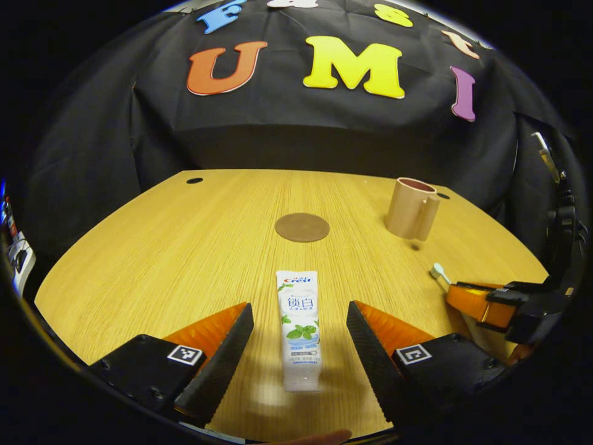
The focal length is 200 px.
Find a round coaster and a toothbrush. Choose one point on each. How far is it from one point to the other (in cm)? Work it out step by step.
Round coaster: pixel (301, 227), depth ≈ 32.3 cm
Toothbrush: pixel (438, 272), depth ≈ 21.6 cm
Difference in the image plane ≈ 20.0 cm
Depth difference = 32.3 - 21.6 = 10.7 cm
Straight-line distance = √(difference in the image plane² + depth difference²) = √(20.0² + 10.7²) = 22.7 cm
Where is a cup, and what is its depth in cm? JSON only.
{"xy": [416, 201], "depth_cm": 26.3}
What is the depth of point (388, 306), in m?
0.188
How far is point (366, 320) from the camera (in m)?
0.116
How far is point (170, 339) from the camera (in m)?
0.079
